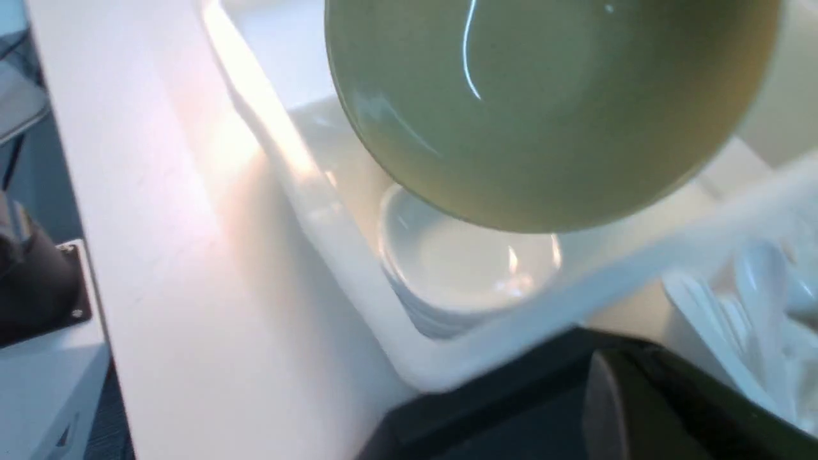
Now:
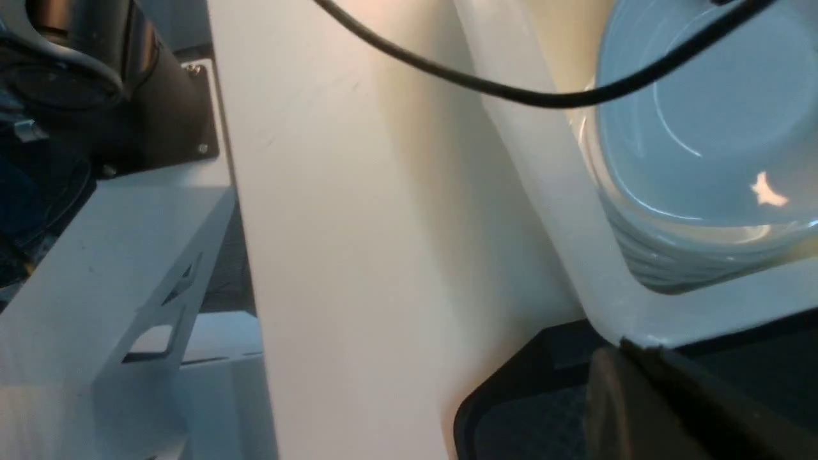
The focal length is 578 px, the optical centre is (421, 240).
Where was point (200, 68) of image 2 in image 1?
[73, 247]
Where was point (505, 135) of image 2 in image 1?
[315, 251]
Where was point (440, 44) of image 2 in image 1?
[280, 203]
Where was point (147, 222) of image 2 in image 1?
[25, 387]
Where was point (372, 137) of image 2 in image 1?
[230, 282]
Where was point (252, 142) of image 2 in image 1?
[123, 301]
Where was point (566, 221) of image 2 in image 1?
[363, 302]
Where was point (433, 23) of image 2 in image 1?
[273, 189]
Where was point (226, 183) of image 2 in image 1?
[100, 339]
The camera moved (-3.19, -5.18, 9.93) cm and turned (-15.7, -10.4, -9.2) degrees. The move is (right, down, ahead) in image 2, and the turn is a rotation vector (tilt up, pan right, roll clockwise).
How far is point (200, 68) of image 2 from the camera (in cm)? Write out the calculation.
Match in image 1: (73, 247)
Lens distortion: small
Corrected for the turn = (73, 247) rotated by (15.7, 10.4, 9.2) degrees = (207, 45)
Disparity in y = 45 − 68 = -23 px
Pixels from centre = 45 − 240 = -195 px
Depth = (focal length × move down − pixels from centre × move ahead) ÷ disparity = (578 × (-5.18) − (-195) × 9.93) ÷ (-23) = (-2994.04 − (-1936.35)) ÷ (-23) = -1057.69 ÷ (-23) = 46.0 cm
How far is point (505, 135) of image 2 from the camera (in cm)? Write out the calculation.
Match in image 1: (315, 251)
Lens distortion: small
Corrected for the turn = (315, 251) rotated by (15.7, 10.4, 9.2) degrees = (432, 82)
Disparity in x = 432 − 505 = -73 px
Pixels from centre = 432 − 421 = 11 px
Depth = (focal length × move right − pixels from centre × move ahead) ÷ disparity = (578 × (-3.19) − 11 × 9.93) ÷ (-73) = (-1843.82 − 109.23) ÷ (-73) = -1953.05 ÷ (-73) = 26.8 cm
